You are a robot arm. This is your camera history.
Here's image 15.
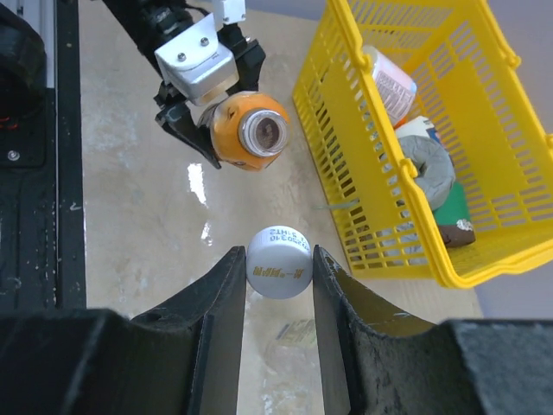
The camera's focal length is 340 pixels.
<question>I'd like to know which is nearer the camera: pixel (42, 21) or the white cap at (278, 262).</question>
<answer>The white cap at (278, 262)</answer>
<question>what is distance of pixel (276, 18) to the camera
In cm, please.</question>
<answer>~72.5 cm</answer>
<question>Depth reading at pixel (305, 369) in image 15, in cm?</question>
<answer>~52.7 cm</answer>
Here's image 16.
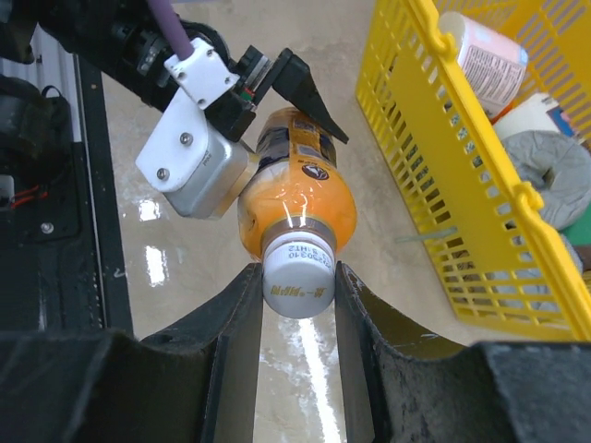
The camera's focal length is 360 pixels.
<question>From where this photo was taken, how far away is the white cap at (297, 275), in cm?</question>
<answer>~14.0 cm</answer>
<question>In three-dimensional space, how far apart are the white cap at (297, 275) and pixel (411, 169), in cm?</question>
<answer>~37.1 cm</answer>
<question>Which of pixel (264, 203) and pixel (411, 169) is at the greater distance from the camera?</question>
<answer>Pixel (411, 169)</answer>
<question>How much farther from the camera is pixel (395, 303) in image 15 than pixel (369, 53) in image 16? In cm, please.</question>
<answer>15.4 cm</answer>
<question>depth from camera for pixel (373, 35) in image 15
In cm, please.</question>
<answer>~58.8 cm</answer>
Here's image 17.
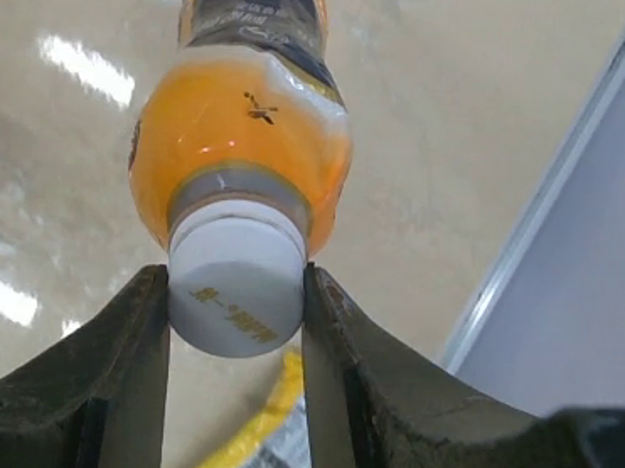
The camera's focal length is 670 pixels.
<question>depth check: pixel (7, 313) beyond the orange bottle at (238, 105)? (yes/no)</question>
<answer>Yes</answer>
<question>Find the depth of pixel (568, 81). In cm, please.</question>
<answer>~56.2 cm</answer>
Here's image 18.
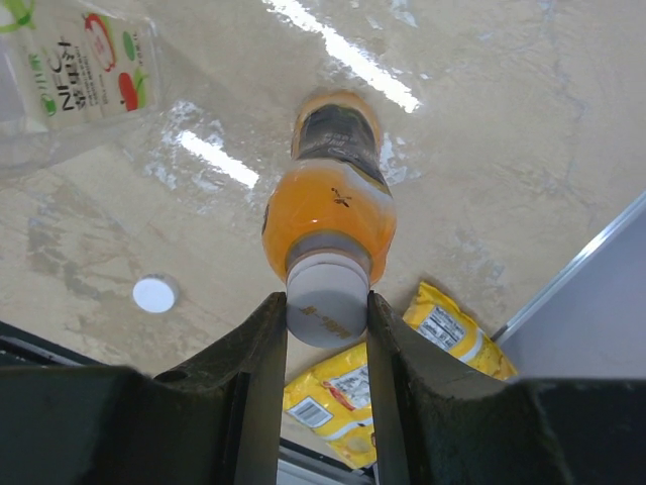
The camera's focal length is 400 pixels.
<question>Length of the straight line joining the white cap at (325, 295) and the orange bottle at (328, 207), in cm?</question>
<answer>~3.5 cm</answer>
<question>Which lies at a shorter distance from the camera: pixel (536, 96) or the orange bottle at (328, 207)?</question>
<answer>The orange bottle at (328, 207)</answer>
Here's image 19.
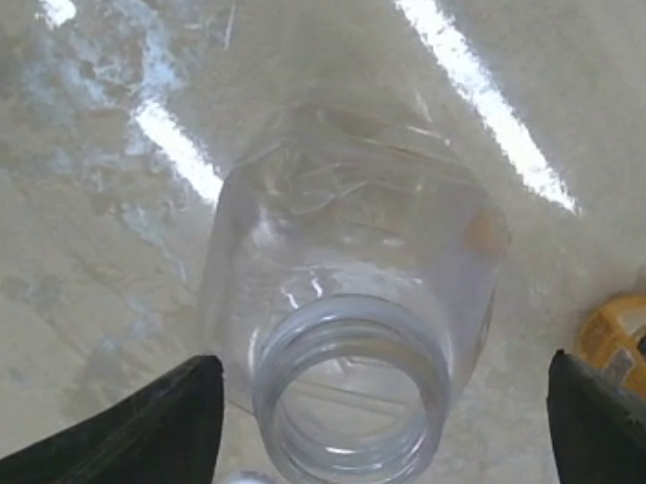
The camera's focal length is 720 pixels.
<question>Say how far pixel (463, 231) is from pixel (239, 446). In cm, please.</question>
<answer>~27.1 cm</answer>
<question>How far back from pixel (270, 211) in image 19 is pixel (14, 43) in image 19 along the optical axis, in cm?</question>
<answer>~16.4 cm</answer>
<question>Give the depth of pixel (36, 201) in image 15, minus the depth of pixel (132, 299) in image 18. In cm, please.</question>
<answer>7.1 cm</answer>
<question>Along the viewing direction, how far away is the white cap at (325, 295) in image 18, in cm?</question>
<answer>~13.2 cm</answer>
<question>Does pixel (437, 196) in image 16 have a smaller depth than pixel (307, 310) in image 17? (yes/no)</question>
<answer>No</answer>
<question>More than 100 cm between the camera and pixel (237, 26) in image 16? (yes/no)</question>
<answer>No</answer>
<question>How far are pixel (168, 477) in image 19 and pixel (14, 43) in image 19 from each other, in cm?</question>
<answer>~29.0 cm</answer>
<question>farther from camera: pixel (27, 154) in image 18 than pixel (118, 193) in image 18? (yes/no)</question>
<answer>No</answer>
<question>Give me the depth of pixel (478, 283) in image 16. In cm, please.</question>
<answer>~40.7 cm</answer>
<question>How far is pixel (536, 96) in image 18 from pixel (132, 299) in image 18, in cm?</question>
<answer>~41.3 cm</answer>
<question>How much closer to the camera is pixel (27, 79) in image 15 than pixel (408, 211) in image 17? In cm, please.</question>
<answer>12.8 cm</answer>
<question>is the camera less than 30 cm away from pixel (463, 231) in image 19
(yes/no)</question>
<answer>Yes</answer>
